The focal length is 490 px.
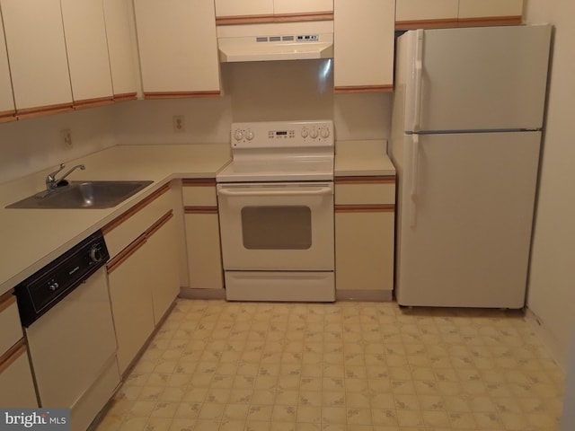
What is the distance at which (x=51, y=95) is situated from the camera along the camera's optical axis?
2176mm

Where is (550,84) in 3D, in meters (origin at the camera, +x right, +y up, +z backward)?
(1.33, 0.66, -2.48)

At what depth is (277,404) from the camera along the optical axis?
86.2 inches

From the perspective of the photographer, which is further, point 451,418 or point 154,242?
point 154,242

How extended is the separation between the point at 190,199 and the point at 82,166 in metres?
0.69

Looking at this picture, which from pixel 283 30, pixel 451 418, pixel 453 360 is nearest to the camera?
pixel 451 418

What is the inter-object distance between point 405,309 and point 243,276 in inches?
40.1

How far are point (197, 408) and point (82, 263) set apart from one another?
84 centimetres

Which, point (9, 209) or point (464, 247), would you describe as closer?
point (9, 209)

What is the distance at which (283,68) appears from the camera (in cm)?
331

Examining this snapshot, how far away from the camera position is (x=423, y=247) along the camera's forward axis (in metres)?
2.78

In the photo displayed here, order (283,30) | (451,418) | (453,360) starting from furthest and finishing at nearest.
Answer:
(283,30), (453,360), (451,418)

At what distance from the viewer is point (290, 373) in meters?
2.41

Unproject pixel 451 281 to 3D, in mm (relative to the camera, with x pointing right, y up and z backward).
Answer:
(944, -380, -2828)

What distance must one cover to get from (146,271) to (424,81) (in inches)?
67.8

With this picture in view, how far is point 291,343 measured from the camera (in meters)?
2.67

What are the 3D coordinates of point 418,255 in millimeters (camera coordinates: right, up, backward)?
(745, -228, -2801)

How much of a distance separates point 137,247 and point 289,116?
59.1 inches

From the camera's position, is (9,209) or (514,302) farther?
(514,302)

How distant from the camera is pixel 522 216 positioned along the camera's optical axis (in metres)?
2.67

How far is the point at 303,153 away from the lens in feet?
10.8

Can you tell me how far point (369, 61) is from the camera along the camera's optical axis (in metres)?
2.92

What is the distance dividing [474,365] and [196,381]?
4.48ft
